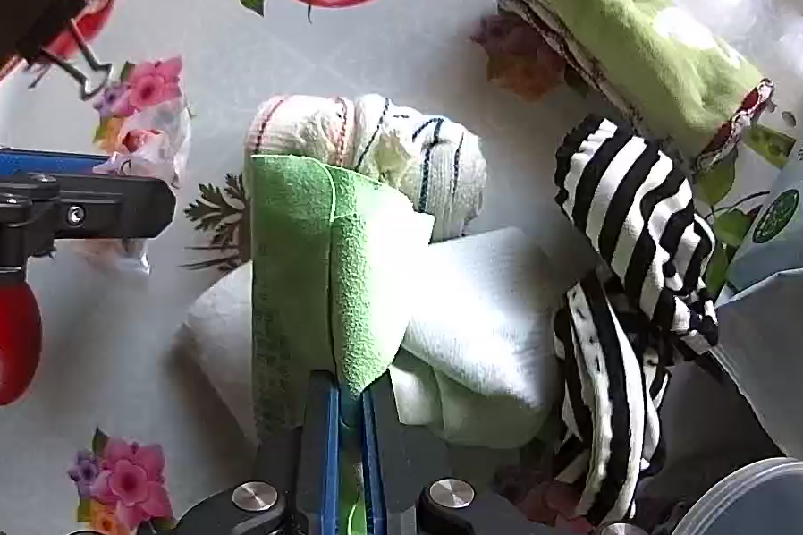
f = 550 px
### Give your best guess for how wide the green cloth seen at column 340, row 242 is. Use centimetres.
3.9 cm

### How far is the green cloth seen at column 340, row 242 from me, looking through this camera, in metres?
0.116 m

